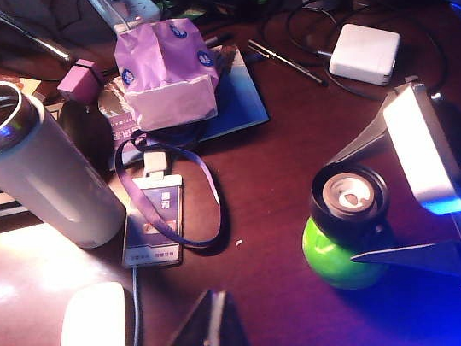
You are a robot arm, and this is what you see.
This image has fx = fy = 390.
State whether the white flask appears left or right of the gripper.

left

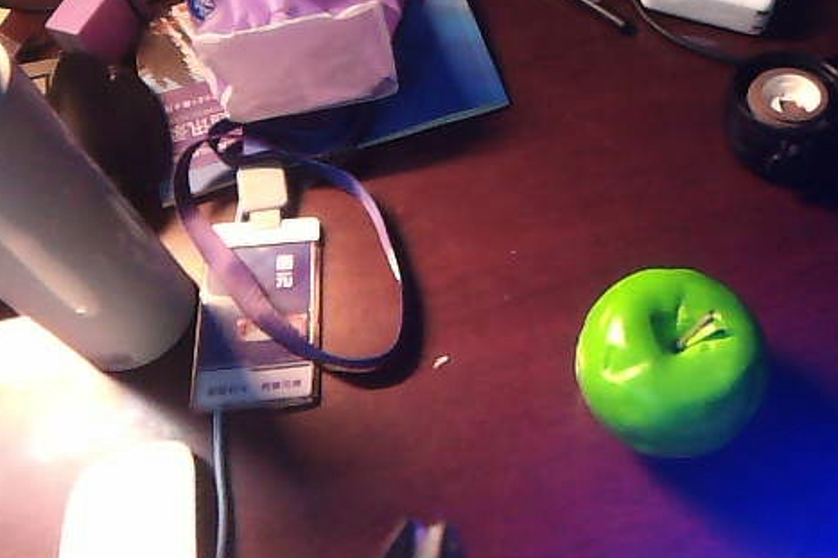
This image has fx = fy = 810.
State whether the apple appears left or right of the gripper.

right

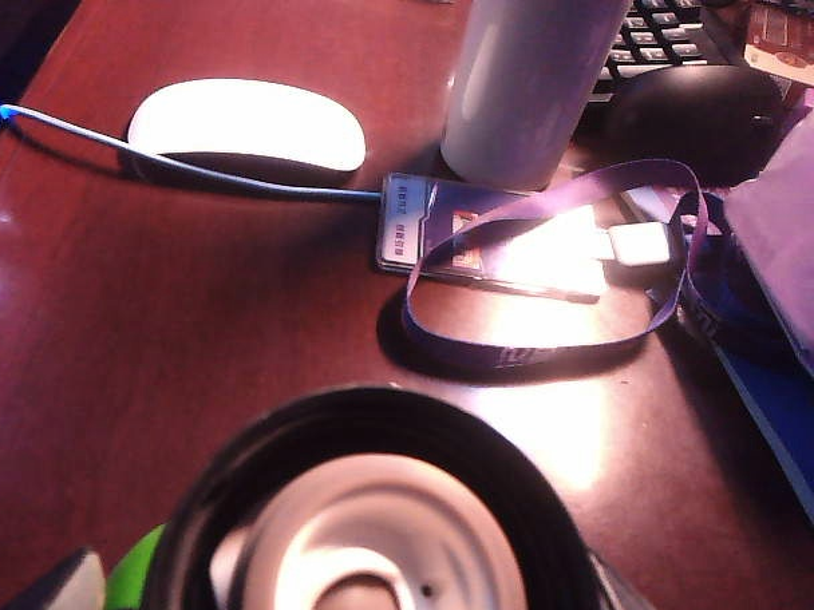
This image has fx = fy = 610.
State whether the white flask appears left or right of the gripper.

right

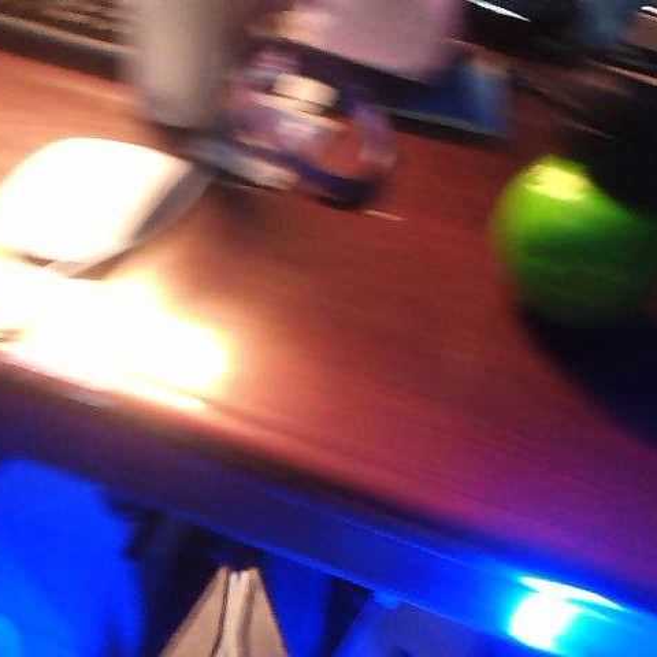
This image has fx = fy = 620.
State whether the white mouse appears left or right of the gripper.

left

